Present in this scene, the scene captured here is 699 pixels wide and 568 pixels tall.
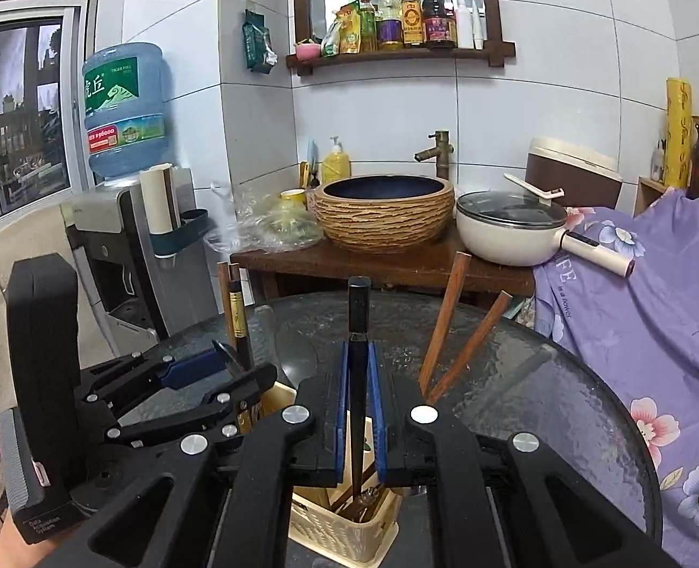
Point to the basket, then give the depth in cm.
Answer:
(339, 535), 16.0 cm

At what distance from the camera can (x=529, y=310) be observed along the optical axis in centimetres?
67.3

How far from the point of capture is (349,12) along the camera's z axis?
0.809m

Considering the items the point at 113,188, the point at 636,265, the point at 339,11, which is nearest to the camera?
the point at 636,265

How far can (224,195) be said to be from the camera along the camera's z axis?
879 millimetres

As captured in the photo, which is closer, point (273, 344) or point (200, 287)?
point (273, 344)

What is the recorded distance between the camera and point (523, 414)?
0.357 m

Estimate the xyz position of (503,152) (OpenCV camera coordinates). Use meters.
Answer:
(0.512, -0.429, 0.951)

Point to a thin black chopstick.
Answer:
(358, 315)

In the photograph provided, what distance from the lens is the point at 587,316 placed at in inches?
22.32

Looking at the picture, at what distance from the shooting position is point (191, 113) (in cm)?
80.4

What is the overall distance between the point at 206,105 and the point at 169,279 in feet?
1.702

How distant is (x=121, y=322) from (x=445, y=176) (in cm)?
116.6

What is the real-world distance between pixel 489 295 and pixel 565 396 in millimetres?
385

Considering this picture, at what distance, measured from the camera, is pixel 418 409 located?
0.083 m

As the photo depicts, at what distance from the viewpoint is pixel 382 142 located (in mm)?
1072

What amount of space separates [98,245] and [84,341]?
14.34 inches

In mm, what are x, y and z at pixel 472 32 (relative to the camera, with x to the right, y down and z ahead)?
(370, -753, 736)

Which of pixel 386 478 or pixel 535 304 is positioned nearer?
pixel 386 478
